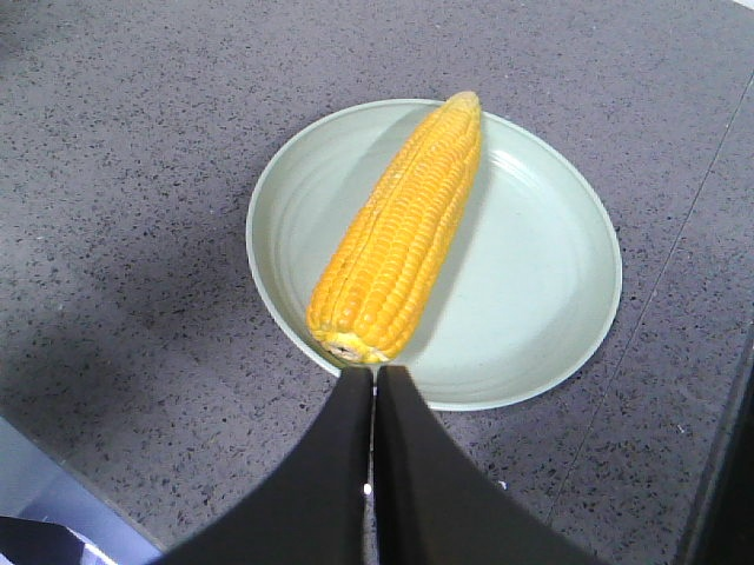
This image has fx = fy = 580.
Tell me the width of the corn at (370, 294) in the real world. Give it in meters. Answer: around 0.047 m
